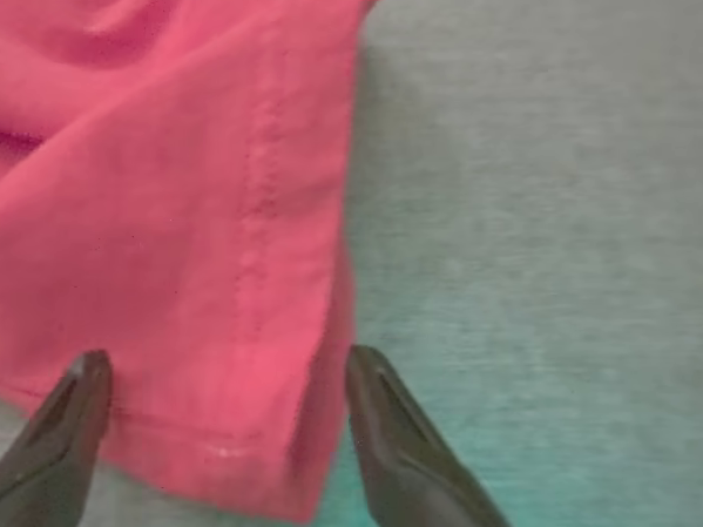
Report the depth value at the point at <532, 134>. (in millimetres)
~155 mm.

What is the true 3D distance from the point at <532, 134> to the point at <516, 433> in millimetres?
~75 mm.

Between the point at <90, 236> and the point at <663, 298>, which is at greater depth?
The point at <663, 298>.

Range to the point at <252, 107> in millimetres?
~103 mm.

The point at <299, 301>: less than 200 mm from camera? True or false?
True.

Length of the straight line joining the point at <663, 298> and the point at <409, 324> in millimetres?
~53 mm.

